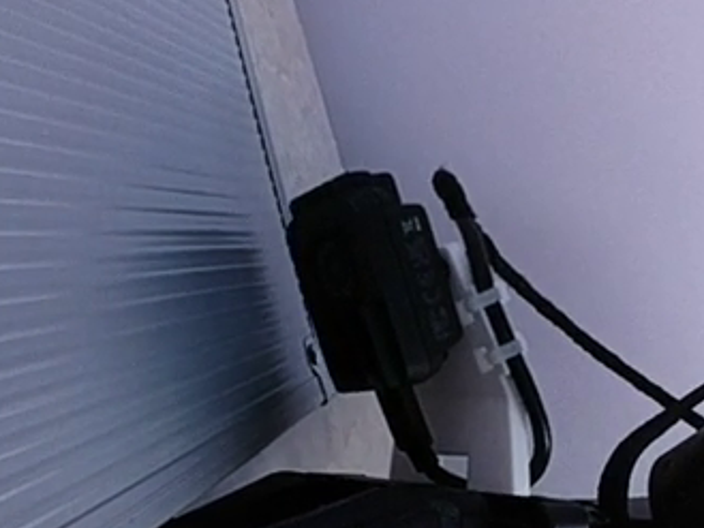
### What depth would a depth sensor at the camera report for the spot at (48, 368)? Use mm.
around 103 mm

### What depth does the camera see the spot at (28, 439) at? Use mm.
around 94 mm

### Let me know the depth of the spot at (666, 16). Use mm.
around 612 mm

